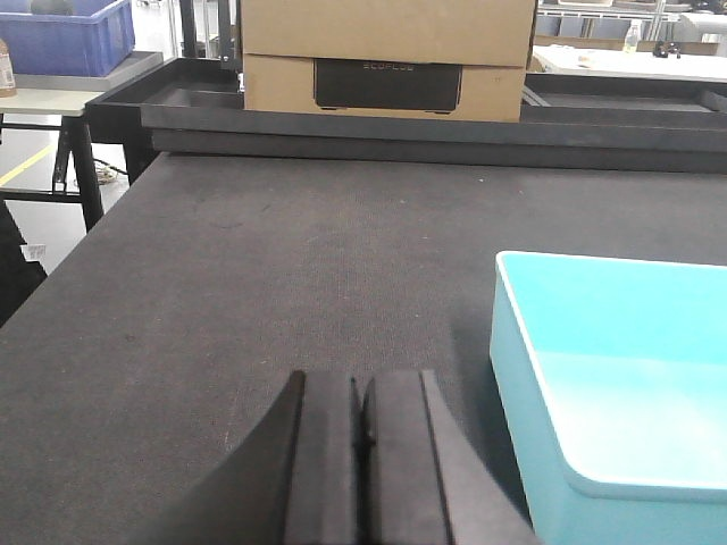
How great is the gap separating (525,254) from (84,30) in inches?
53.71

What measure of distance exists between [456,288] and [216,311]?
25.8 cm

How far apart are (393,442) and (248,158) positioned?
3.041 ft

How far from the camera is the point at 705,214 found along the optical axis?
31.95 inches

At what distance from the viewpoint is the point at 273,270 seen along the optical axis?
2.103 feet

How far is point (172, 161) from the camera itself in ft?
3.139

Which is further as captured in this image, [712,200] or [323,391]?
[712,200]

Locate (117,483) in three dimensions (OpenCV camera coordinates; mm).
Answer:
(-158, 160, 384)

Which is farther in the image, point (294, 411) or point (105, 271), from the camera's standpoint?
point (105, 271)

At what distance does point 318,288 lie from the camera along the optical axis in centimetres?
61.0

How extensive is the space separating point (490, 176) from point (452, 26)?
9.51 inches

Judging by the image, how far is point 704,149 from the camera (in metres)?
0.921

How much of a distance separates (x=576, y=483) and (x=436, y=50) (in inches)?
28.98

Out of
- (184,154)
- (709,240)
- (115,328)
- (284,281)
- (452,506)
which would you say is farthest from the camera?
(184,154)

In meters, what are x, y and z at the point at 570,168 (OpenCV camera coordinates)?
(0.374, -0.136, 0.955)

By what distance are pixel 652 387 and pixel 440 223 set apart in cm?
34.7

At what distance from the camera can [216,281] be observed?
618mm

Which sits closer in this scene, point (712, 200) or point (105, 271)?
point (105, 271)

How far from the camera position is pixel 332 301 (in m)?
0.590

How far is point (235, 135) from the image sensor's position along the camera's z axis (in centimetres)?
94.7

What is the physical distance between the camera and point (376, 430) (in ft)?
0.282

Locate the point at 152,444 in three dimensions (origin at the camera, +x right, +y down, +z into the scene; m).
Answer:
(-0.145, 0.144, 0.414)

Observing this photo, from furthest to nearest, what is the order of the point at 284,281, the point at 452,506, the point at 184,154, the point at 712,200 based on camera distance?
the point at 184,154 > the point at 712,200 > the point at 284,281 > the point at 452,506
